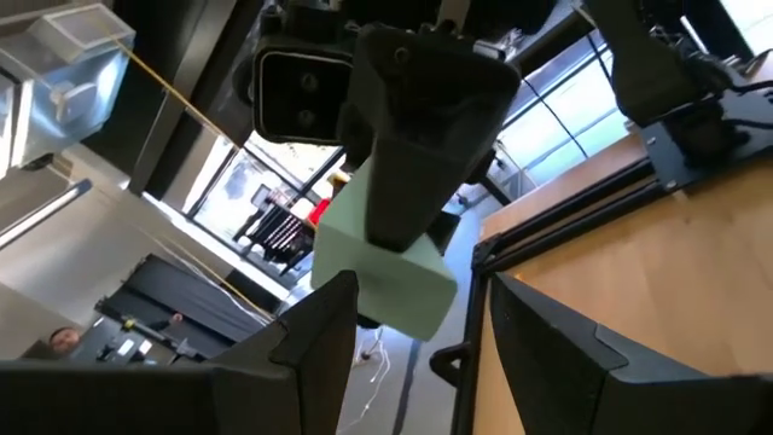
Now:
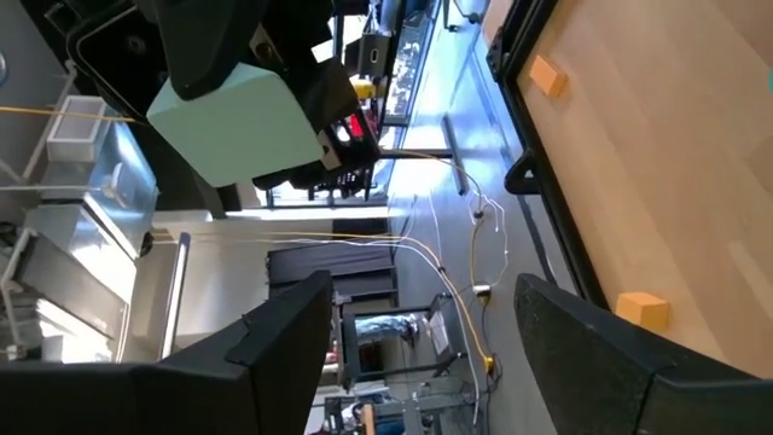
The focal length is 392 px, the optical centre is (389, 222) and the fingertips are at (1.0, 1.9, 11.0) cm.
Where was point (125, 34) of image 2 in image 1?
[307, 69]
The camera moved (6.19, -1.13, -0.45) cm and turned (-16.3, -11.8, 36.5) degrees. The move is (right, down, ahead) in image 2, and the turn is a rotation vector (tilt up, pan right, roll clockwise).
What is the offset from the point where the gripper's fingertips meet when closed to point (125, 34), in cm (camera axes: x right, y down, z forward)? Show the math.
In image 1: (307, 69)
Lens distortion: small
With the camera's turn undone = (307, 69) rotated by (16.3, 11.8, -36.5) degrees = (261, 7)
Parallax in x = 261 - 125 = 136 px
Pixels from centre = 261 - 389 = -128 px
Depth = (focal length * move right - pixels from centre * move ahead) / parallax = (392 * 6.19 - (-128) * (-0.45)) / 136 = (2426.48 - 57.6) / 136 = 2368.88 / 136 = 17.4 cm
Right of the camera ~ -11.9 cm
Down from the camera ~ -8.4 cm
From the fingertips = (right, down, depth) - fingertips = (-11.9, -8.4, 17.4) - (1.0, 1.9, 11.0) = (-12.9, -10.3, 6.4) cm
Between the fingers? no
